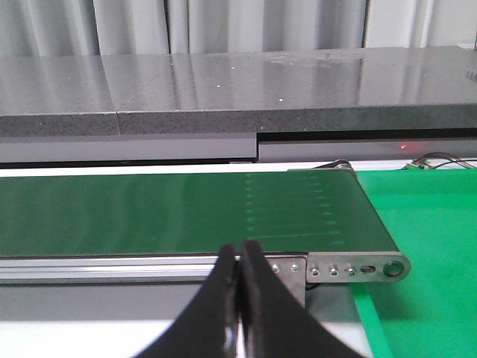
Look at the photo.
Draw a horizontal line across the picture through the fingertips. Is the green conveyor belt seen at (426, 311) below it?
Yes.
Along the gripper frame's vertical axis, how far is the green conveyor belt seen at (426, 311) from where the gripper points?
Shift 15.2 cm down.
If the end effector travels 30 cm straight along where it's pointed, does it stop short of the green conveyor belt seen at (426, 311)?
No
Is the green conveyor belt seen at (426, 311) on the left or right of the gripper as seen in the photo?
The green conveyor belt seen at (426, 311)? right.
